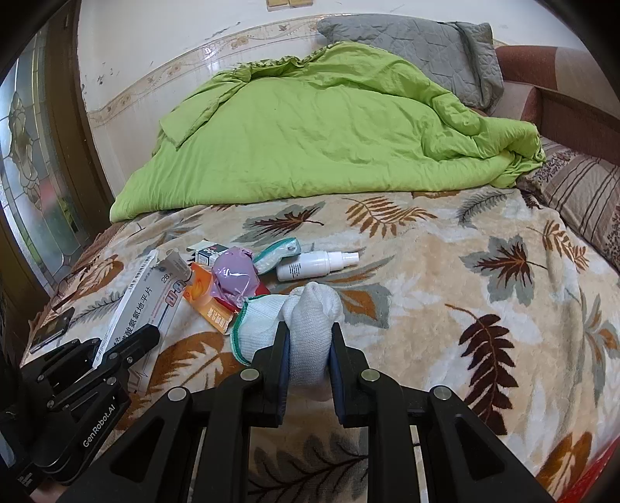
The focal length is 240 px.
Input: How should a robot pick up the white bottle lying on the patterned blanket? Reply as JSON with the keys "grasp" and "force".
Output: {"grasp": "close the jaws across the middle of the bottle's body", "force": "gentle, so it isn't squeezed"}
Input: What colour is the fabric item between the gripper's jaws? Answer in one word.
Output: White
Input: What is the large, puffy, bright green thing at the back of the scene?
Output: It is a green quilt or comforter.
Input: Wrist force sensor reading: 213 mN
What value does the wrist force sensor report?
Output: 213 mN
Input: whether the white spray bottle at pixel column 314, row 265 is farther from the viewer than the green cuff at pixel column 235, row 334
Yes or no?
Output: yes
